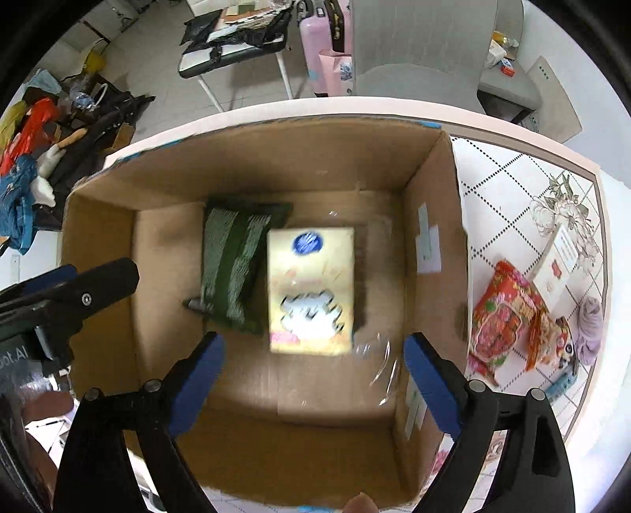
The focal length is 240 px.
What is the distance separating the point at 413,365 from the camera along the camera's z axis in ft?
0.313

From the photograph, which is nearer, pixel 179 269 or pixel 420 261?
pixel 420 261

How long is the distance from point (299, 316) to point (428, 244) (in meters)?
0.103

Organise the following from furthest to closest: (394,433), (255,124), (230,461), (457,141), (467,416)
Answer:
(457,141) → (394,433) → (230,461) → (255,124) → (467,416)

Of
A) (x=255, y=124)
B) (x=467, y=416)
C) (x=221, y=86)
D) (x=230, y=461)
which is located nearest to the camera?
(x=467, y=416)

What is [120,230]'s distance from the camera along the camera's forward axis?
0.735 ft

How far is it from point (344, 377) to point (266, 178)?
19.1cm

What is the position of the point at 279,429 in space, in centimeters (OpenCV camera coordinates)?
(-3.5, 16.3, 20.6)

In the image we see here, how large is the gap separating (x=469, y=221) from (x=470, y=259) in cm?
13.7

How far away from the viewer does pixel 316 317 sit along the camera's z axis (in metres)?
0.168

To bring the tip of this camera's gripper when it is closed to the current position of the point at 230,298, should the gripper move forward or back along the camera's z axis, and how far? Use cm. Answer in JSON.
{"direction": "forward", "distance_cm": 5.0}

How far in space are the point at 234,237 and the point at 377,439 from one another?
0.225m

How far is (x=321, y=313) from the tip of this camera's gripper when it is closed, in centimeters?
3.9

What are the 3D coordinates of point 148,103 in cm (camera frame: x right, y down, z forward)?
(-111.7, -111.5, 107.1)

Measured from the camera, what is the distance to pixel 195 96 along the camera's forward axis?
1.025m

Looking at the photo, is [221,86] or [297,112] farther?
[221,86]

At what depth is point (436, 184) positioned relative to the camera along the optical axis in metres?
0.130

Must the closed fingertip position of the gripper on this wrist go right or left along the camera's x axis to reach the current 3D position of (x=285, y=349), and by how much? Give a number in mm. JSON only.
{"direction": "left", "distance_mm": 22}

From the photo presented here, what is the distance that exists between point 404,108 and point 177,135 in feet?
0.907

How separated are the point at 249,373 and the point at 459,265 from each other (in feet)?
0.691

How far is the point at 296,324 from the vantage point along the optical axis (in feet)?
0.558

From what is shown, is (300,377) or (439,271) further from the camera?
(300,377)

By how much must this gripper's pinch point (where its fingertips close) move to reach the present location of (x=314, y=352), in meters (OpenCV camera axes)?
(-0.001, 0.025, 0.042)

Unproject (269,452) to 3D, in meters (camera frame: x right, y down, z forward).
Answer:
(-0.039, 0.163, 0.167)

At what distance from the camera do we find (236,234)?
18.7cm

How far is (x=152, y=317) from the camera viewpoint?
0.778 feet

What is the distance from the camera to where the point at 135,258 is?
0.241m
